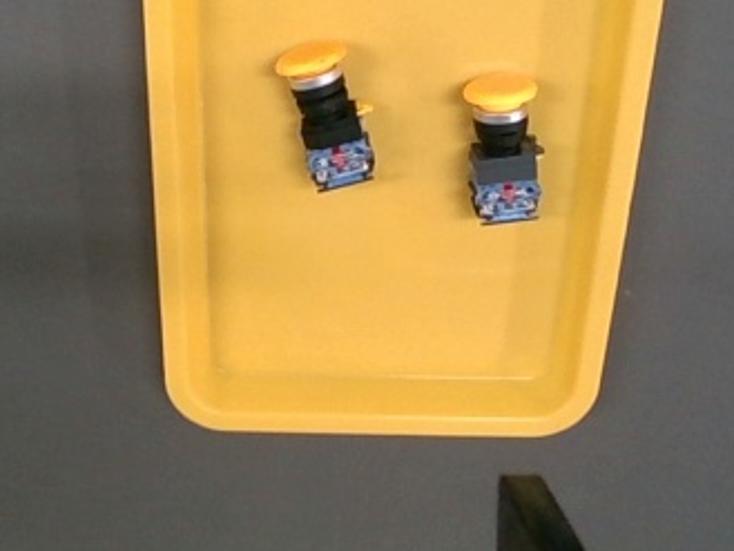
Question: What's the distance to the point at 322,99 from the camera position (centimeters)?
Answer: 45.2 centimeters or so.

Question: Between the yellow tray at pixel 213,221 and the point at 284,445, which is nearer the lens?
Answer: It looks like the yellow tray at pixel 213,221 is nearer.

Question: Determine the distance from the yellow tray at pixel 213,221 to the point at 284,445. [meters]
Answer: It's about 0.169 meters.

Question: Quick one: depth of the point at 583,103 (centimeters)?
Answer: Depth: 49.4 centimeters.

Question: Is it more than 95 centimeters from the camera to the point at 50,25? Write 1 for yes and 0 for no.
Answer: 0

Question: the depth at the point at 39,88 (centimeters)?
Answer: It's about 47.1 centimeters away.

